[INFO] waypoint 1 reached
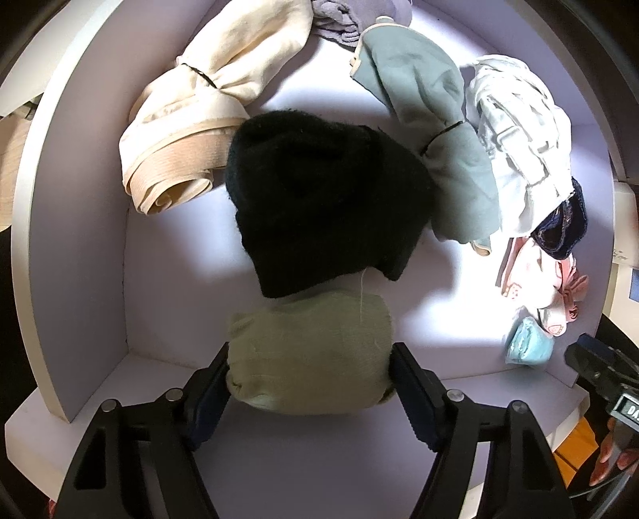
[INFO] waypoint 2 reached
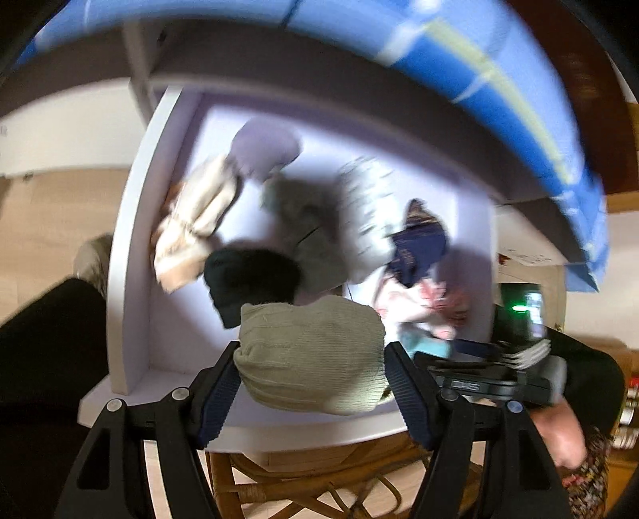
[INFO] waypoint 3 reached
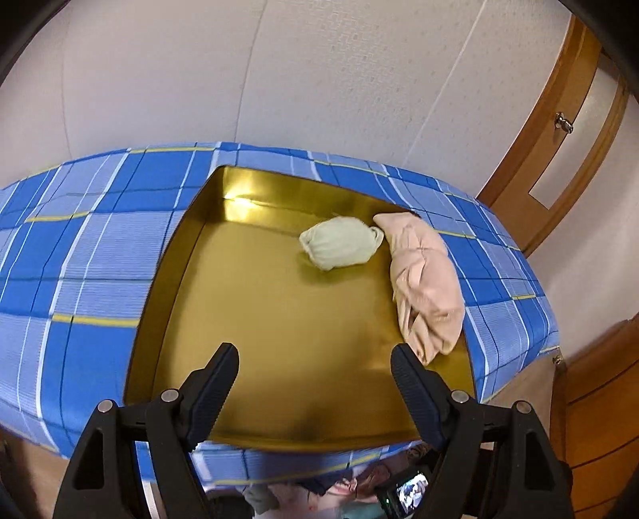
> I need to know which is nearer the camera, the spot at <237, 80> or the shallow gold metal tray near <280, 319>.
the shallow gold metal tray near <280, 319>
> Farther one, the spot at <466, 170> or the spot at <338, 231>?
the spot at <466, 170>
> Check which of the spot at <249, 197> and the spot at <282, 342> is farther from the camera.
the spot at <249, 197>
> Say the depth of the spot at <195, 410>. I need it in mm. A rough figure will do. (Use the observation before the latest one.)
approximately 68 millimetres
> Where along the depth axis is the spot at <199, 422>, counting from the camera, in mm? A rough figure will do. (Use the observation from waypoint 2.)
approximately 64 millimetres
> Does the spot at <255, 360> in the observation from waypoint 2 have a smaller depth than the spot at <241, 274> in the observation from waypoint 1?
yep
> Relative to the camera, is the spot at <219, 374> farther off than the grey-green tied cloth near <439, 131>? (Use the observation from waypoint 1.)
nope
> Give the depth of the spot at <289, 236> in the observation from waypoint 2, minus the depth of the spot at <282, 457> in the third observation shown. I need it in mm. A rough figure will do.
119 millimetres
